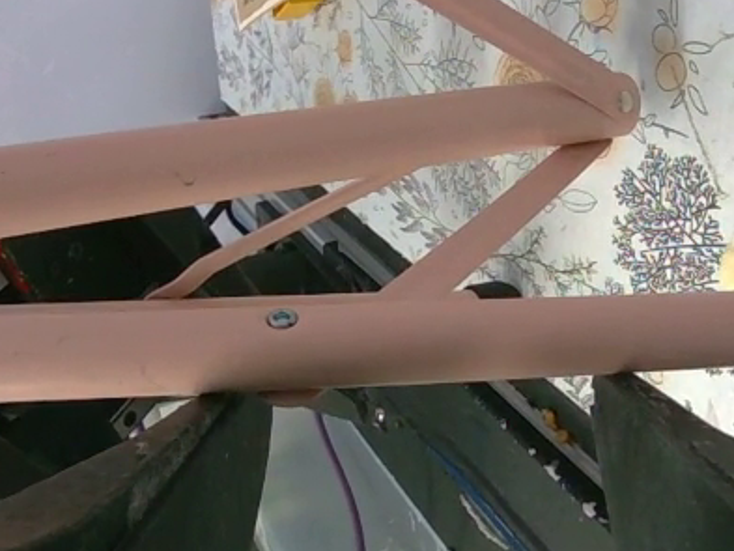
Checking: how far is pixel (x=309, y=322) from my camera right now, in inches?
4.9
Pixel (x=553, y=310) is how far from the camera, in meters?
0.130
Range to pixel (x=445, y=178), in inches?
15.0
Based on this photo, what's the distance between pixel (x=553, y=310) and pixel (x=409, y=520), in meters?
0.416
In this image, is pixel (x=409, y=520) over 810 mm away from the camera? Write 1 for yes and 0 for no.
0
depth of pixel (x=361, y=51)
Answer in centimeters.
43.7
